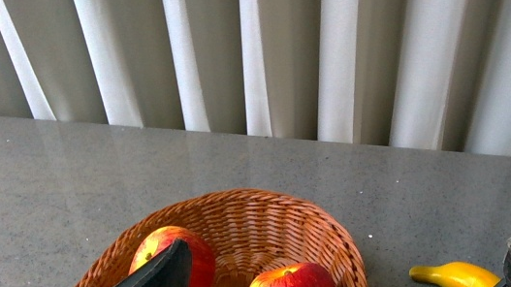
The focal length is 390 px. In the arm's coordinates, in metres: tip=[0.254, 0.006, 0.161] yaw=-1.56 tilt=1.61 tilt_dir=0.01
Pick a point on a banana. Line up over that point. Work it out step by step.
Banana: pixel (465, 280)
Going straight down, the gripper lands: below the image
Gap right in the image: about 0.154 m
Gap up in the image: about 0.207 m
Image right, in the arm's axes = (cos(yaw), sin(yaw)) = (cos(-1.56), sin(-1.56)) = (0.011, -1.000)
Image up, in the arm's axes = (-sin(yaw), cos(yaw)) = (1.000, 0.011)
Move = gap right * image right + gap up * image up = 0.154 * (0.011, -1.000) + 0.207 * (1.000, 0.011) = (0.209, -0.152) m
Goal = tip + move = (0.254, 0.006) + (0.209, -0.152) = (0.463, -0.146) m
Length of the move = sqrt(0.209^2 + (-0.152)^2) = 0.258 m
Lined up before moving (within 0.02 m)? 0.258 >= 0.02, so no
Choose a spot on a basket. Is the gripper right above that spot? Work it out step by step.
Basket: pixel (258, 230)
Going straight down, the gripper lands: below the image
Gap right in the image: about -0.058 m
Gap up in the image: about 0.274 m
Image right, in the arm's axes = (cos(yaw), sin(yaw)) = (cos(-1.56), sin(-1.56)) = (0.011, -1.000)
Image up, in the arm's axes = (-sin(yaw), cos(yaw)) = (1.000, 0.011)
Move = gap right * image right + gap up * image up = -0.058 * (0.011, -1.000) + 0.274 * (1.000, 0.011) = (0.273, 0.061) m
Goal = tip + move = (0.254, 0.006) + (0.273, 0.061) = (0.527, 0.067) m
Length of the move = sqrt(0.273^2 + 0.061^2) = 0.280 m
Lined up (within 0.02 m)? 0.280 >= 0.02, so no
